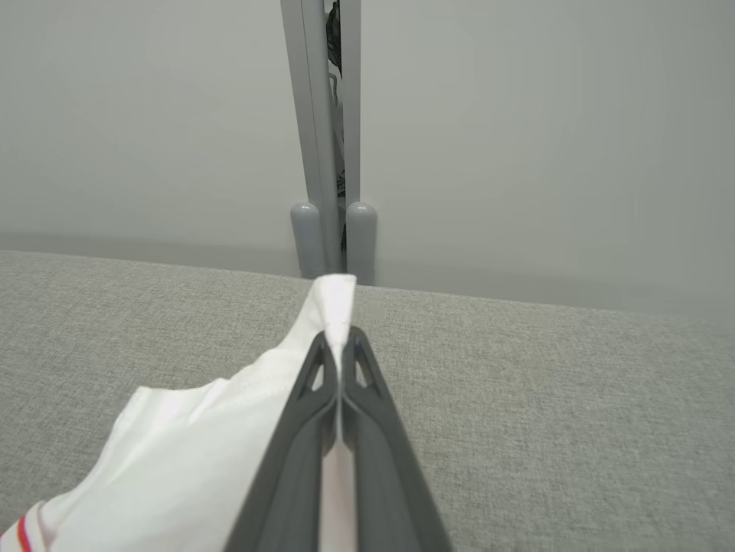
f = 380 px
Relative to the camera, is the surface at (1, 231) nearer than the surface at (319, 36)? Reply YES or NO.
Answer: NO
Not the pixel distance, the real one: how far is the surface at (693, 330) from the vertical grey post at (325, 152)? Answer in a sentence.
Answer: The distance from the surface at (693, 330) to the vertical grey post at (325, 152) is 14.2 inches.
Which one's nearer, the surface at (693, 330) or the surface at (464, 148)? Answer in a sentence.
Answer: Comparing the surface at (693, 330) and the surface at (464, 148), the smaller distance from the camera belongs to the surface at (693, 330).
